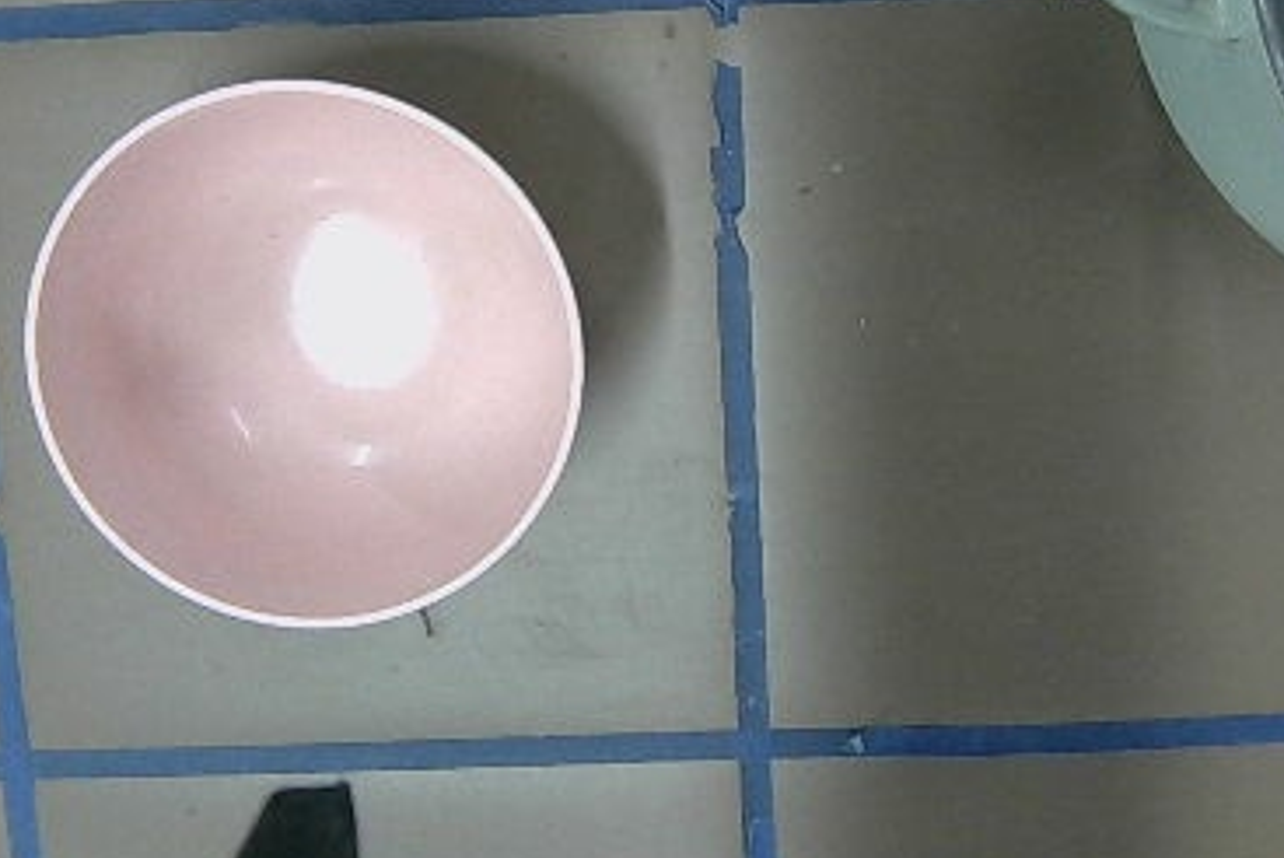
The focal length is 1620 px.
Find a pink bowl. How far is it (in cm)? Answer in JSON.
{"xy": [306, 323], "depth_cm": 49.5}
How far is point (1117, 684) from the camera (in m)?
0.511
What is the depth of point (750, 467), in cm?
50.5
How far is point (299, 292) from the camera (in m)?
0.493
